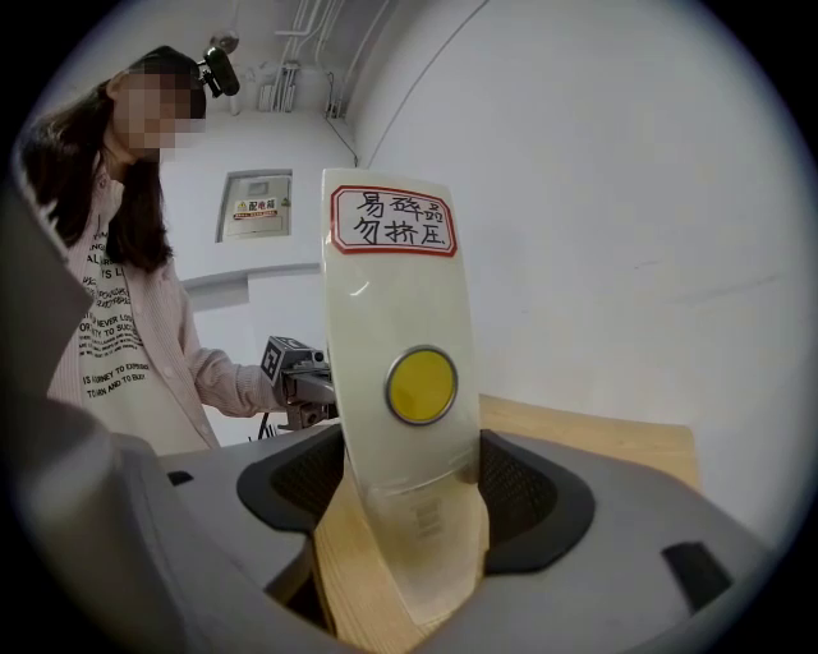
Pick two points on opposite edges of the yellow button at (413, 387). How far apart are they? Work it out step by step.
Real size: about 3.4 cm
Edge pixels: (386, 387), (456, 387)
Size in pixels = 456 - 386 = 70 px
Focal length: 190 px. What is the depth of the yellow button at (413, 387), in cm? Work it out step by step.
Distance from the camera = focal length * real size / size in pixels = 190 * 3.4 / 70 = 9.2 cm
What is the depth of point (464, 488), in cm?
9.0
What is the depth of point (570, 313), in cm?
35.3
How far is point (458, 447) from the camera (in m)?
0.089
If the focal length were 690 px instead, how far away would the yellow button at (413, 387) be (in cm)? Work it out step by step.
Distance from the camera = focal length * real size / size in pixels = 690 * 3.4 / 70 = 33.5 cm
